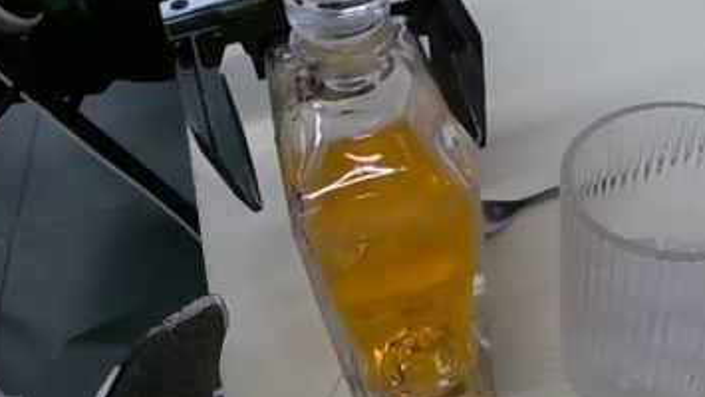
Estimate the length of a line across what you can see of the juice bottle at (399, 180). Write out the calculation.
True size ≈ 5.2 cm
Endpoints: (288, 208), (471, 163)
Size in pixels = sqrt((471 - 288)^2 + (208 - 163)^2) = 188 px
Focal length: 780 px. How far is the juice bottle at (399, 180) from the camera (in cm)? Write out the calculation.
Depth = focal length * true size / size in pixels = 780 * 5.2 / 188 = 21.6 cm
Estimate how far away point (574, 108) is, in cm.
38.9
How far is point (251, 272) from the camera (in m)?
0.341
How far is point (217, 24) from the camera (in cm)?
28.6
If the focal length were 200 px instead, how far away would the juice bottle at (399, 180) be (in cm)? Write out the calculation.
Depth = focal length * true size / size in pixels = 200 * 5.2 / 188 = 5.5 cm
